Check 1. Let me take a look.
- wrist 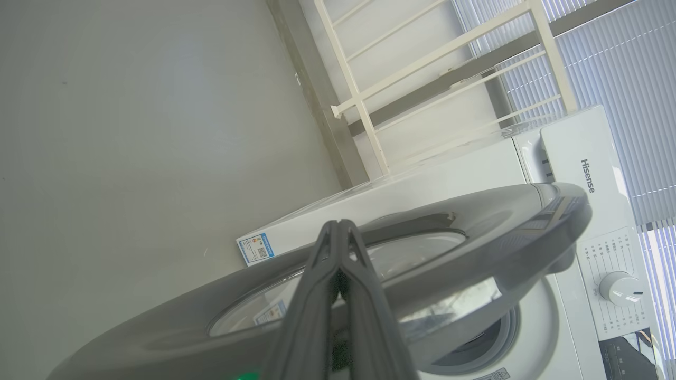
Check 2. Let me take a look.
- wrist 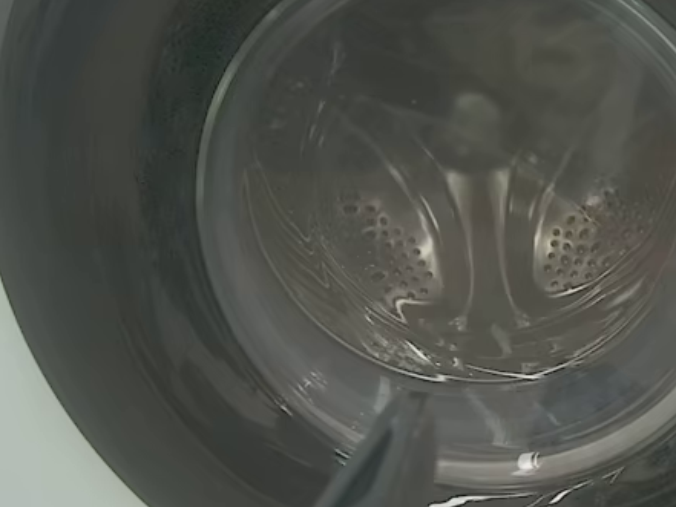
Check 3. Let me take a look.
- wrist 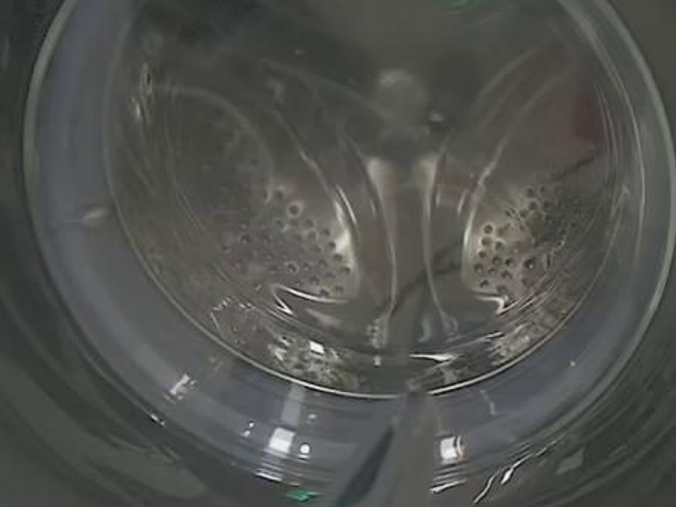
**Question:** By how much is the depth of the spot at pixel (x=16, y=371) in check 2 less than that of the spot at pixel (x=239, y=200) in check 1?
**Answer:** 9.4 in.

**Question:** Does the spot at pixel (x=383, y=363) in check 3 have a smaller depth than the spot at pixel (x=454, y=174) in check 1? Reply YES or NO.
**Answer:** NO.

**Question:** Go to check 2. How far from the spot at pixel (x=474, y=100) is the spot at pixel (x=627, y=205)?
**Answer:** 4.5 in.

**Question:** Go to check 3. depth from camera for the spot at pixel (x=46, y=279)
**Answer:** 17.1 in.

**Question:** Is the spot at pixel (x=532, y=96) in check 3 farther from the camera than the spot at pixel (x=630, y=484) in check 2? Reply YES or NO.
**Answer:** NO.

